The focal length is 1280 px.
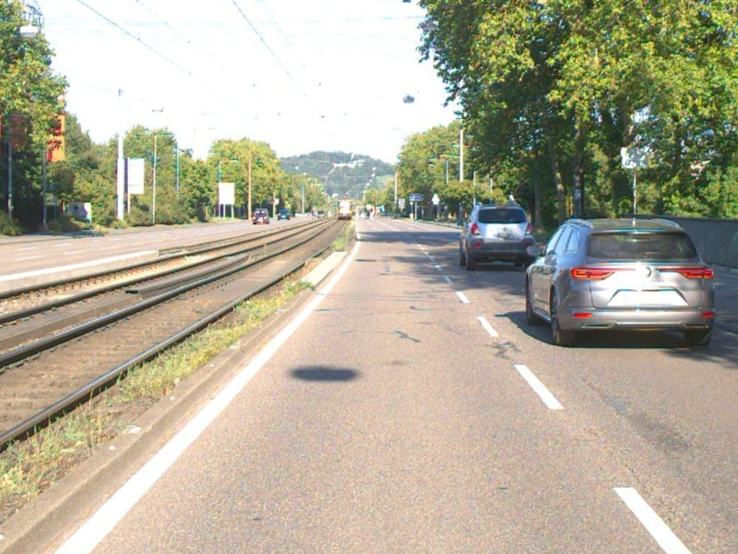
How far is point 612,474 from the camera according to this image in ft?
25.2

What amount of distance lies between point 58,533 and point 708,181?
145 feet

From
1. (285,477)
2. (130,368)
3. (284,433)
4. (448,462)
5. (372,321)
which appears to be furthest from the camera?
(372,321)

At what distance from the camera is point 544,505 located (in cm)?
684

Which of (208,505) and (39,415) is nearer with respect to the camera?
(208,505)

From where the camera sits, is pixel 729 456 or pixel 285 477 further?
pixel 729 456

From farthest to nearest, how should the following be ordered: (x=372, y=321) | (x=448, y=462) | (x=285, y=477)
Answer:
(x=372, y=321)
(x=448, y=462)
(x=285, y=477)

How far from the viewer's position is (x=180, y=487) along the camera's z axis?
729cm

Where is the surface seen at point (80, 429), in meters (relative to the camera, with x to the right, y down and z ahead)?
(-2.17, 1.09, 9.86)

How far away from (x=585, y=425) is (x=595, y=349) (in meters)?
5.27

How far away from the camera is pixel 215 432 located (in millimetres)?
8911

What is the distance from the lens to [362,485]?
7.23 m

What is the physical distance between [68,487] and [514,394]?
17.1ft

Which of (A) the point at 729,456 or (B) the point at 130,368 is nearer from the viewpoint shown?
(A) the point at 729,456

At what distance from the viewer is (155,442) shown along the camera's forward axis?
8392mm

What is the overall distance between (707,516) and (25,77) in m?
64.0

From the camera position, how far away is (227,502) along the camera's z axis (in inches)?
268

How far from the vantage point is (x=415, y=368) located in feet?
41.3

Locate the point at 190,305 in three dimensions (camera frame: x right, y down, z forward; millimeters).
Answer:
(-3125, 469, 22762)

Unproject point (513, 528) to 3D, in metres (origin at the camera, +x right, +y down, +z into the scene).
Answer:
(0.71, 1.17, 6.33)

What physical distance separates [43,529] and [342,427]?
358 centimetres

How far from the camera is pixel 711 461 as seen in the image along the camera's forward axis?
26.1 feet

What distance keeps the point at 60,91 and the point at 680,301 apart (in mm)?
57135
